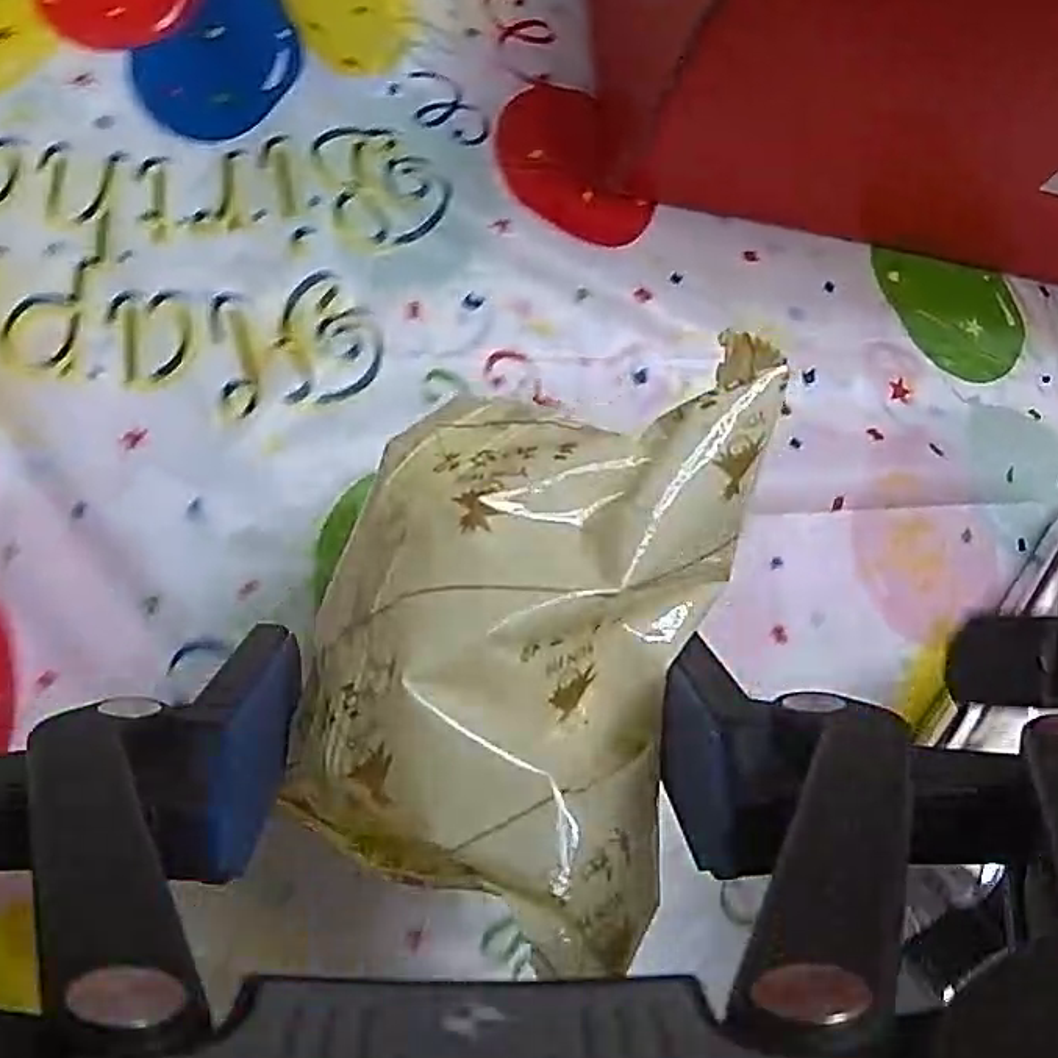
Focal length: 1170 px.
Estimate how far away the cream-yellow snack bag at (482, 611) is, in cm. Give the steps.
True span ≈ 4.1 cm
Opposite edges: (334, 574), (670, 659)
Span in pixels = √((670 - 334)² + (659 - 574)²) = 347 px
Depth = focal length × true span / span in pixels = 1170 × 4.1 / 347 = 13.8 cm
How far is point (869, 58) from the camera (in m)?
0.224
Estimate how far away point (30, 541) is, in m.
0.202
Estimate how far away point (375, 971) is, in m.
0.182
